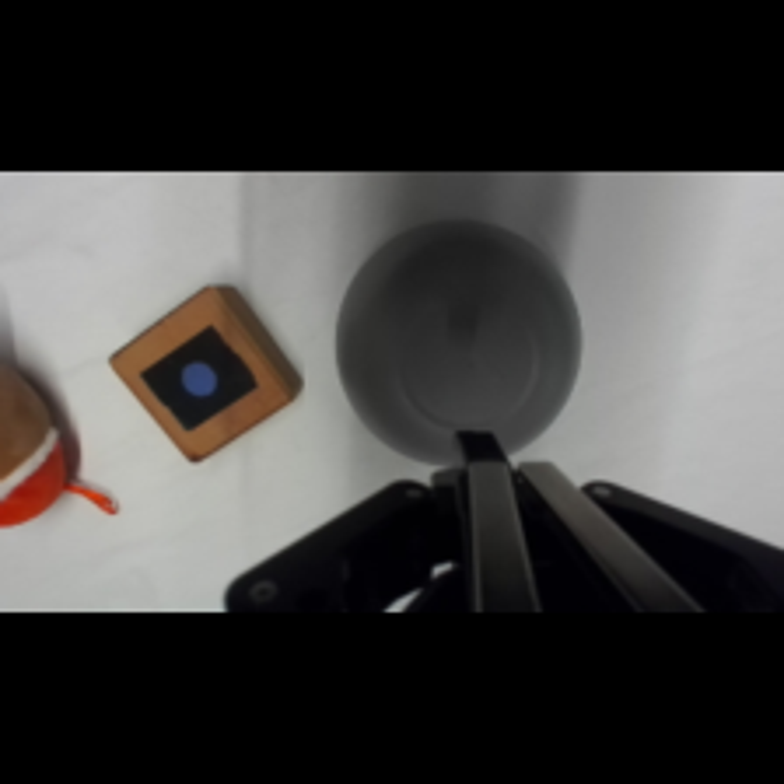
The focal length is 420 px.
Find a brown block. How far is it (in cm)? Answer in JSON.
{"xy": [243, 362], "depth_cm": 27.8}
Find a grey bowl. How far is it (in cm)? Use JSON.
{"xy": [449, 327], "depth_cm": 24.9}
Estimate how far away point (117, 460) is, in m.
0.333
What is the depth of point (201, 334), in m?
0.274
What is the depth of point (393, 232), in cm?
29.6
